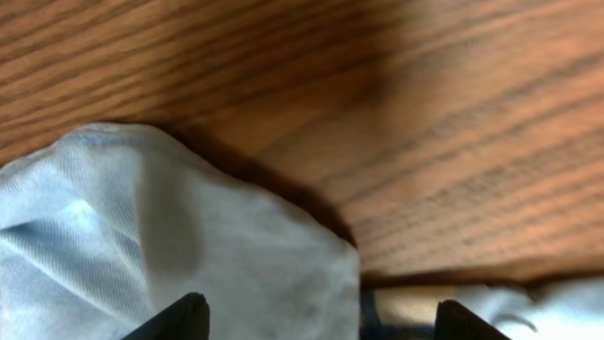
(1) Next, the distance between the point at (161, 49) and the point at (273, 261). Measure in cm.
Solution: My estimate is 7.2 cm.
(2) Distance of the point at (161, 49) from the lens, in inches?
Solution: Around 4.2 in.
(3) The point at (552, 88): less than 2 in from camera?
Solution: no
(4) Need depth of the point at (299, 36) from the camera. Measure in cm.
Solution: Around 10.0 cm.
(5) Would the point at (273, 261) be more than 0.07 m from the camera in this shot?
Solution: yes
